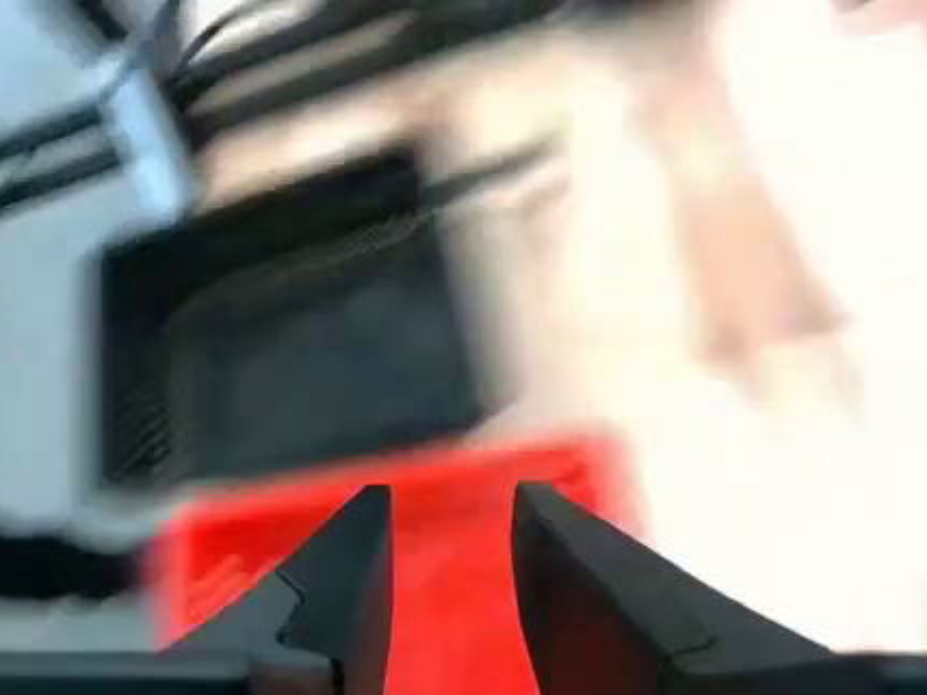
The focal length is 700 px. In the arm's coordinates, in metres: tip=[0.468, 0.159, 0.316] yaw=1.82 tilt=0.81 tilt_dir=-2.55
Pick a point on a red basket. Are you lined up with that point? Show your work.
Red basket: at (252, 518)
Going straight down, the gripper lands at: (593, 632)
Gap right in the image ~ -0.097 m
Gap up in the image ~ 0.028 m
Image right, in the arm's axes = (cos(yaw), sin(yaw)) = (cos(1.82), sin(1.82)) = (-0.247, 0.969)
Image up, in the arm's axes = (-sin(yaw), cos(yaw)) = (-0.969, -0.247)
Move = gap right * image right + gap up * image up = -0.097 * (-0.247, 0.969) + 0.028 * (-0.969, -0.247) = (-0.003, -0.101) m
New position = tip + move = (0.468, 0.159) + (-0.003, -0.101) = (0.465, 0.058) m
Distance to move = sqrt((-0.003)**2 + (-0.101)**2) = 0.101 m
Lined up (within 0.02 m)? 0.101 >= 0.02, so no
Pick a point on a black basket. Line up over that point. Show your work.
Black basket: at (284, 360)
Going straight down, the gripper lands at: (593, 632)
Gap right in the image ~ -0.102 m
Gap up in the image ~ 0.100 m
Image right, in the arm's axes = (cos(yaw), sin(yaw)) = (cos(1.82), sin(1.82)) = (-0.247, 0.969)
Image up, in the arm's axes = (-sin(yaw), cos(yaw)) = (-0.969, -0.247)
Move = gap right * image right + gap up * image up = -0.102 * (-0.247, 0.969) + 0.100 * (-0.969, -0.247) = (-0.072, -0.124) m
New position = tip + move = (0.468, 0.159) + (-0.072, -0.124) = (0.396, 0.035) m
Distance to move = sqrt((-0.072)**2 + (-0.124)**2) = 0.143 m
Lined up before moving (within 0.02 m)? 0.143 >= 0.02, so no
